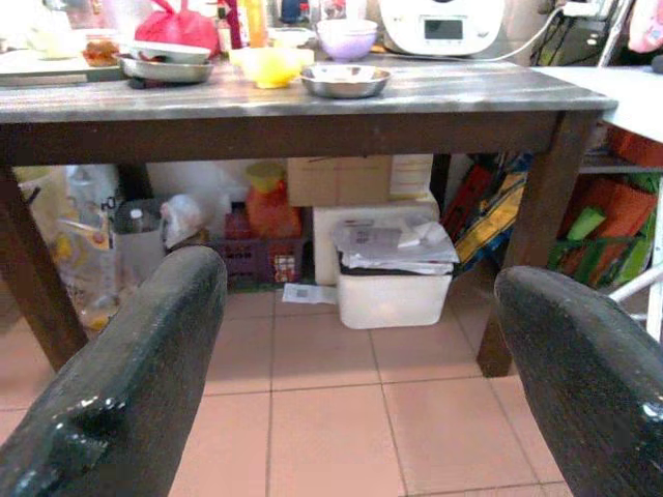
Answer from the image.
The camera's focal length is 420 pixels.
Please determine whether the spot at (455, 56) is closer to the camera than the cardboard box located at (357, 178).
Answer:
Yes.
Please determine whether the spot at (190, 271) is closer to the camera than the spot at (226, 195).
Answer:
Yes.
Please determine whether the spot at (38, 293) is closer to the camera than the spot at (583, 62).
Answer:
Yes.
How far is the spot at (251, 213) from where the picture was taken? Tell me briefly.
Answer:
Estimated at 1307 mm.
